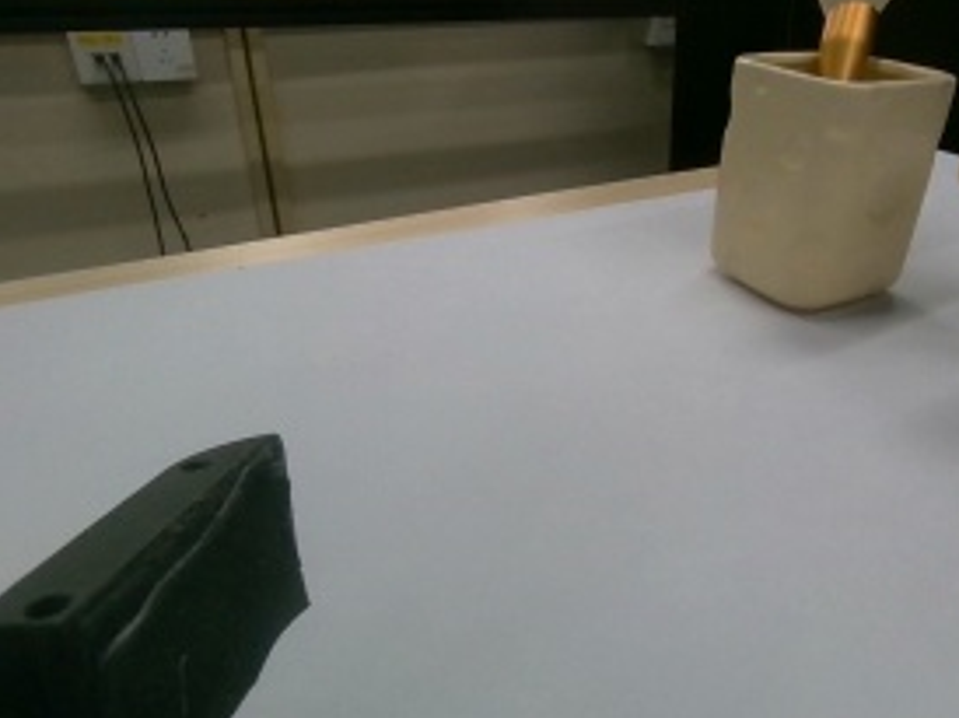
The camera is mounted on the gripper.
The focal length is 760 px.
The camera is staying still. Which way should the cream square-sided ceramic holder near (831, 141) move so it's centred from side to side in the photo?
left
With fingers that open to 0.2 m, is the cream square-sided ceramic holder near (831, 141) too wide for the gripper to close around it?
no
